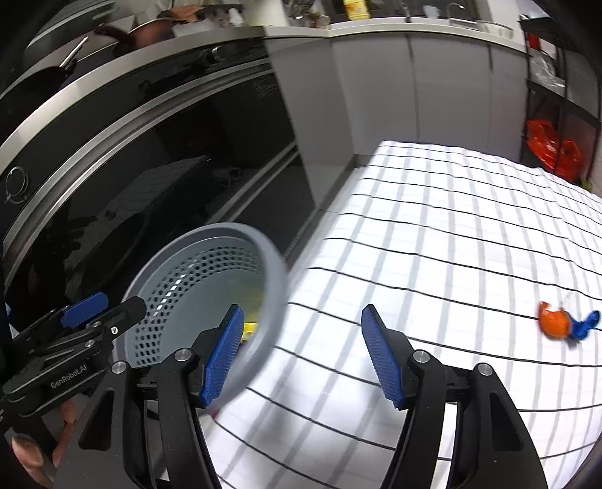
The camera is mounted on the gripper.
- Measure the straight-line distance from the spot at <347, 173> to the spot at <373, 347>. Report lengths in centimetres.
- 114.2 cm
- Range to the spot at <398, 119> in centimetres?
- 87.3 cm
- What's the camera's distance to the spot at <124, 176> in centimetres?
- 28.8 cm
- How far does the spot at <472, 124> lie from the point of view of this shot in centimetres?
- 68.3 cm
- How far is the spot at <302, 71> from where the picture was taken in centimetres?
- 61.2 cm
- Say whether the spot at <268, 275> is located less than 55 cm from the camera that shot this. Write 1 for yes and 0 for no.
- 1
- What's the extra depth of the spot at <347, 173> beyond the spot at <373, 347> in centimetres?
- 102.3 cm
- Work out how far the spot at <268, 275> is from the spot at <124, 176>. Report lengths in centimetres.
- 31.6 cm
